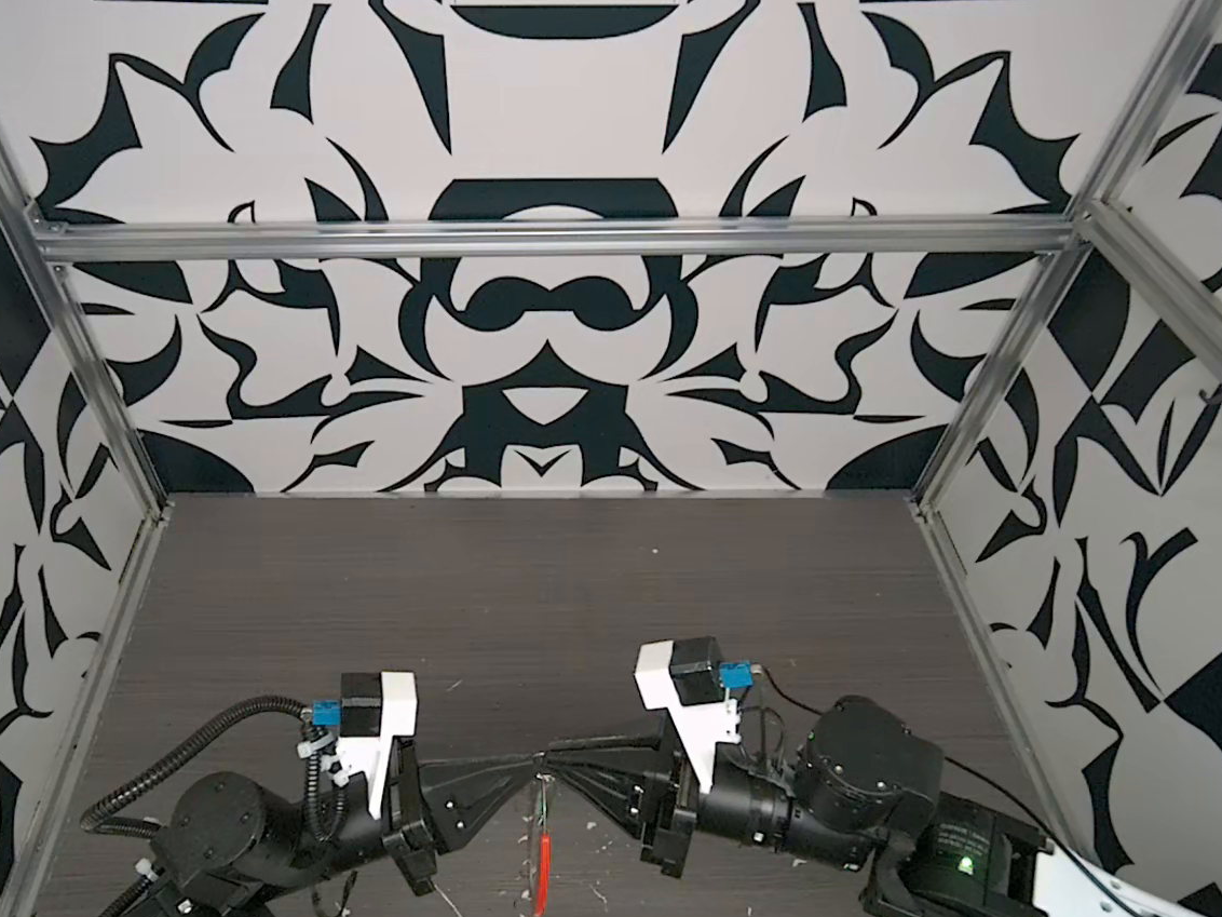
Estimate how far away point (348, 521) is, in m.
1.243
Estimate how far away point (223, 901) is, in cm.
50.1
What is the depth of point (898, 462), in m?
1.239
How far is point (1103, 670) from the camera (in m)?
0.916
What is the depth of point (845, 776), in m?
0.430
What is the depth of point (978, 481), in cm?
117.0
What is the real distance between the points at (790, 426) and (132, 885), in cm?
100.9
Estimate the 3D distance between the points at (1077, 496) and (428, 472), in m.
0.846
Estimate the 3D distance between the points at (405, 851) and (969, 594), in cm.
100.6
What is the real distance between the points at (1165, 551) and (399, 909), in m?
0.867
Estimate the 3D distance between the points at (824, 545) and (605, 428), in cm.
37.0
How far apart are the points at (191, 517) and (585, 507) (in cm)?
60.5
